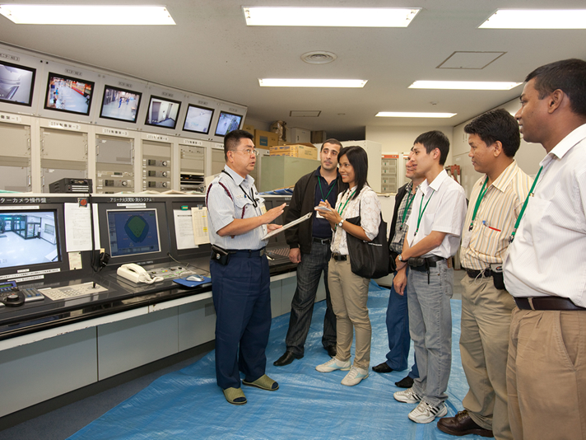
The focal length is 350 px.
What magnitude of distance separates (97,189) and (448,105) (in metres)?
5.54

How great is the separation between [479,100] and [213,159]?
442 cm

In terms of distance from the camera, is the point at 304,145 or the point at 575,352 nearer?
the point at 575,352

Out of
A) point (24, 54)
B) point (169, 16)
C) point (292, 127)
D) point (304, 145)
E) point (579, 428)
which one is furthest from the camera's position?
point (292, 127)

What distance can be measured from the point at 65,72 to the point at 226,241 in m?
3.59

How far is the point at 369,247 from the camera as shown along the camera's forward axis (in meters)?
2.17

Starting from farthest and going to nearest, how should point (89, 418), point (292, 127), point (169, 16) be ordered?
point (292, 127) → point (169, 16) → point (89, 418)

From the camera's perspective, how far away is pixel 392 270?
7.62 feet

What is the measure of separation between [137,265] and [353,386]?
1543 mm

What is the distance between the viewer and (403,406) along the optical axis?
2060 millimetres

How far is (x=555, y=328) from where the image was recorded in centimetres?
100

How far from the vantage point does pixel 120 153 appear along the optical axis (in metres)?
4.77

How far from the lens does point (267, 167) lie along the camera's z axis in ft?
19.2

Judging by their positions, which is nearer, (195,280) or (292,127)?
(195,280)

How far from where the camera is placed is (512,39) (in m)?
3.51

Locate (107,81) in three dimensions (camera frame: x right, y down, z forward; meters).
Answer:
(-2.36, -1.75, 4.46)

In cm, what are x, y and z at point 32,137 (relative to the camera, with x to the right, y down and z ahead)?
(-297, -94, 397)

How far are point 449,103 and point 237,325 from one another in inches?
214

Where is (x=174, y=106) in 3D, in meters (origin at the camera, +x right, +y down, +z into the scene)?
(-1.77, -1.68, 5.22)

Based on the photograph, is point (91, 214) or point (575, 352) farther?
point (91, 214)

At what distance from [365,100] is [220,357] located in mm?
4853

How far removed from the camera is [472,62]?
162 inches

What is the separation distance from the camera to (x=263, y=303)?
2200 millimetres
